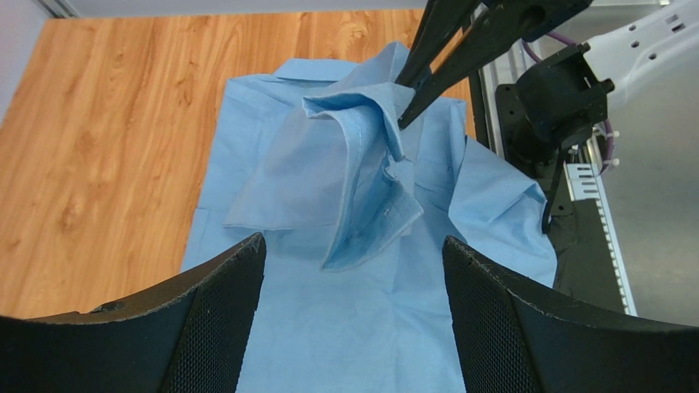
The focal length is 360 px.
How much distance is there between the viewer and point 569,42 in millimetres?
513

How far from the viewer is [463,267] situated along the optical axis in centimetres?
11.9

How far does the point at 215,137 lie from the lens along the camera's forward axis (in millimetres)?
504

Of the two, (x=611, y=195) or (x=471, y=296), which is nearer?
(x=471, y=296)

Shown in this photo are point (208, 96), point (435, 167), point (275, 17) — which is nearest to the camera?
point (435, 167)

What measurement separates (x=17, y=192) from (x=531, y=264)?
2.233 feet

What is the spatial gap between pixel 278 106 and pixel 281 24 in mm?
164

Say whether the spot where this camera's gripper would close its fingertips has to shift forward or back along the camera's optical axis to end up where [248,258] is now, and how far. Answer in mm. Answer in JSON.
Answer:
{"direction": "back", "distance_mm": 24}

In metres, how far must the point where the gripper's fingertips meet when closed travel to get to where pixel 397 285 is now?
0.29

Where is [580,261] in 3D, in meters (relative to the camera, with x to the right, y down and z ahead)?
(0.270, 0.074, 0.419)

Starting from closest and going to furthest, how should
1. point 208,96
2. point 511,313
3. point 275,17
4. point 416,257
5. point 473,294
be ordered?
point 511,313
point 473,294
point 416,257
point 208,96
point 275,17

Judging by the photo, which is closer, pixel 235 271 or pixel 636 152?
pixel 235 271

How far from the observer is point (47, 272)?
0.45 m

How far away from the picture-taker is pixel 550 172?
45.2 cm

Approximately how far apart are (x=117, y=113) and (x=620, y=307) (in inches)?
28.30

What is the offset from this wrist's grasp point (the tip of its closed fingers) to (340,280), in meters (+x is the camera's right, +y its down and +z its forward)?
(-0.016, 0.078, 0.279)

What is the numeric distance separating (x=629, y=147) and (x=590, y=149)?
51 mm

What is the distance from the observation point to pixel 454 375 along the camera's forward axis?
1.267ft

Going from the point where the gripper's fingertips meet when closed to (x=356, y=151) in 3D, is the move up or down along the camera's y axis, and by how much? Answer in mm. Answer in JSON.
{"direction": "up", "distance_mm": 38}

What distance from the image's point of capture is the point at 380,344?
1.315 ft

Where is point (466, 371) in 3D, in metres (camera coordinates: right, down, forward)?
(0.036, 0.056, 0.114)

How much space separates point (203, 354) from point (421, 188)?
0.40 m

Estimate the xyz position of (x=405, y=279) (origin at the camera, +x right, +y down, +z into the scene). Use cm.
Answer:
(6.1, 9.5, 42.5)

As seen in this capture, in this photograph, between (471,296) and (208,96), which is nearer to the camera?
(471,296)

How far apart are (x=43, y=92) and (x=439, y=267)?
0.65 meters

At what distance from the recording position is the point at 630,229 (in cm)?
43.0

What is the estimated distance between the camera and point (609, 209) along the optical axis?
440mm
